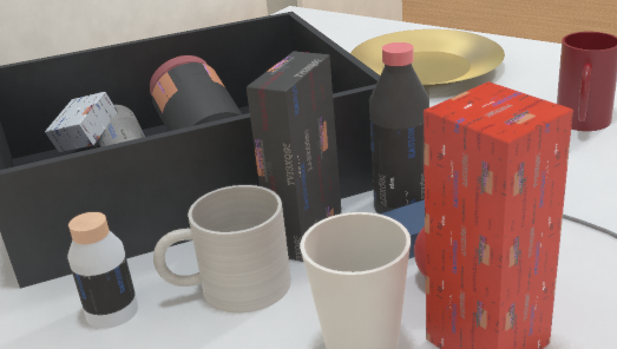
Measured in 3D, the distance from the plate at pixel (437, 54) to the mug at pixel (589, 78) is 34.9 centimeters.
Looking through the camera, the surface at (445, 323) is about 59.3 centimeters away.
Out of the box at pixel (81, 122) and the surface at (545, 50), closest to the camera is the box at pixel (81, 122).
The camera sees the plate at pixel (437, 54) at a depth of 118.2 centimeters.
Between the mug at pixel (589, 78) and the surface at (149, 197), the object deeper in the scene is the mug at pixel (589, 78).
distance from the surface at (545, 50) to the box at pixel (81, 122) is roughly 70.2 centimeters
